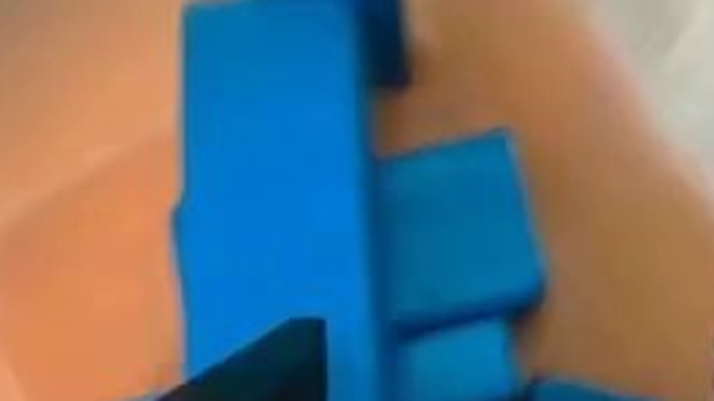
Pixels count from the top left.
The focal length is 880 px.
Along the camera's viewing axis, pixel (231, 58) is 15.0 centimetres out.
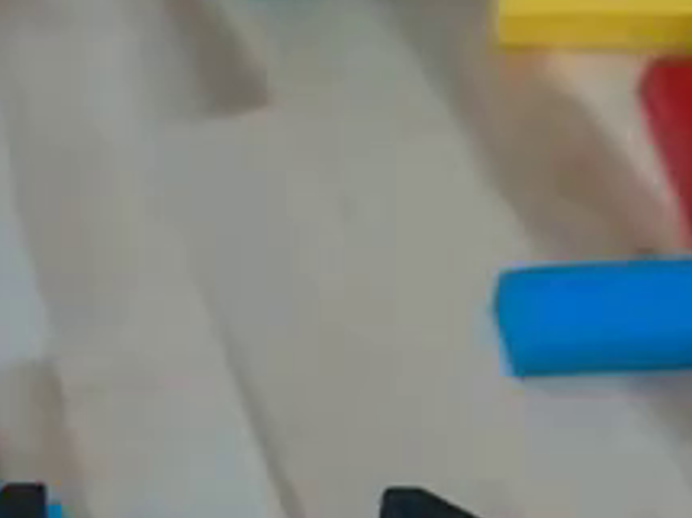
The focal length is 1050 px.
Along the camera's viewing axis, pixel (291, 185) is 31.6 centimetres out.
